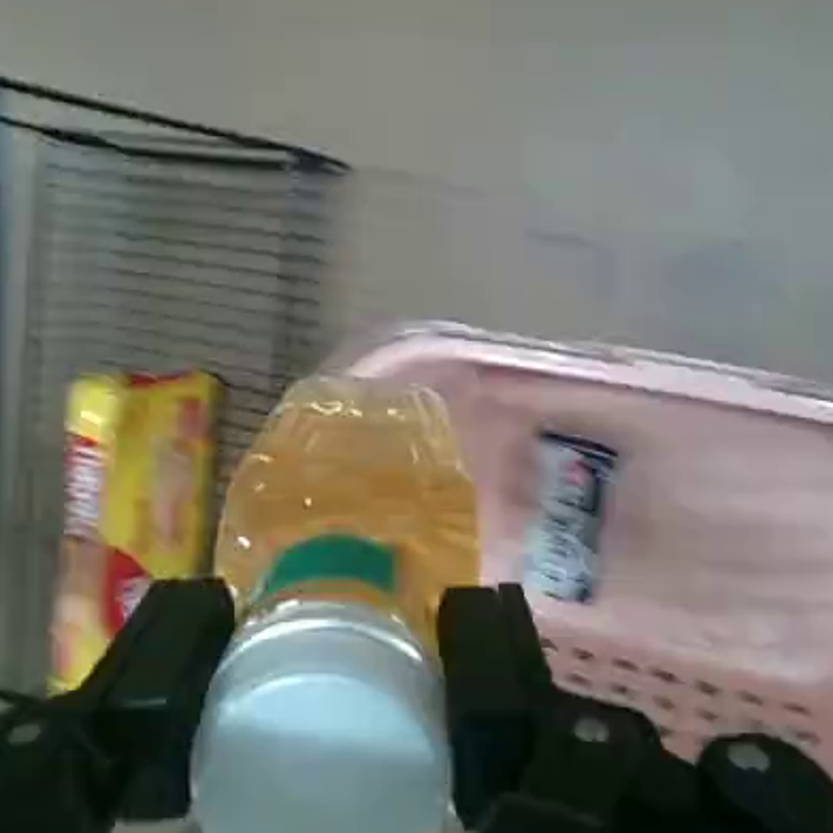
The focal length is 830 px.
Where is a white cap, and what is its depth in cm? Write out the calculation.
Position in the image: (318, 763)
Opposite edges: (199, 731), (444, 731)
Apparent span = 444 - 199 = 245 px
Physical span ≈ 3.3 cm
Distance from the camera = focal length · physical span / apparent span = 830 · 3.3 / 245 = 11.2 cm
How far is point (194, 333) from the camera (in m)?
0.549
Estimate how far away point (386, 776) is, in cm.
11.0
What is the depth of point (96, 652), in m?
0.478
